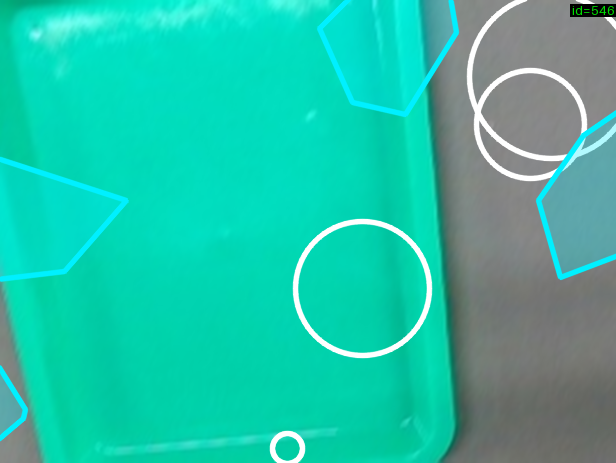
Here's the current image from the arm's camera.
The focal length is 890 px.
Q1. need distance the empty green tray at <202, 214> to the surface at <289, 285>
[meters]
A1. 0.069 metres

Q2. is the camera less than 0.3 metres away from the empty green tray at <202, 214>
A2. no

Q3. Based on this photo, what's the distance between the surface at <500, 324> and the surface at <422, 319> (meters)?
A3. 0.059 metres

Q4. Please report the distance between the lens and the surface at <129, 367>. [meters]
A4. 0.581 metres

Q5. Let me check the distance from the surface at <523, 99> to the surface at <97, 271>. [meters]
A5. 0.284 metres

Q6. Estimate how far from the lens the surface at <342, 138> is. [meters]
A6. 0.544 metres

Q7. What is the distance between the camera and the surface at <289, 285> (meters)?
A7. 0.563 metres

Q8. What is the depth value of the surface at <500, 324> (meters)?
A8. 0.558 metres

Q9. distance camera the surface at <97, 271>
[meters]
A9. 0.570 metres

